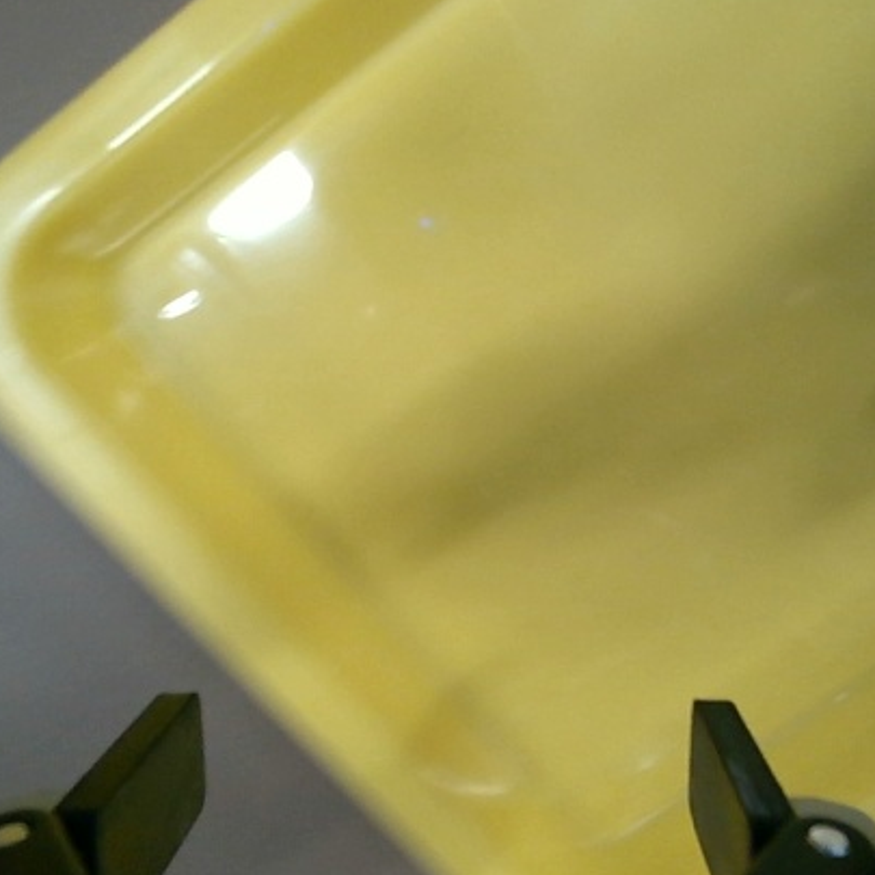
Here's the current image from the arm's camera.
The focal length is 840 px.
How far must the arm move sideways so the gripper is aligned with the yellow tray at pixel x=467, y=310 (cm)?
Something like 0.1 centimeters right.
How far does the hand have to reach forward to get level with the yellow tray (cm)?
It's 5.7 centimeters.
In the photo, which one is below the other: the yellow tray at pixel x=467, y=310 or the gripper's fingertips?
The gripper's fingertips appear below the yellow tray at pixel x=467, y=310 in the photo.
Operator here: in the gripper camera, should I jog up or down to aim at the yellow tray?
That's a move up.
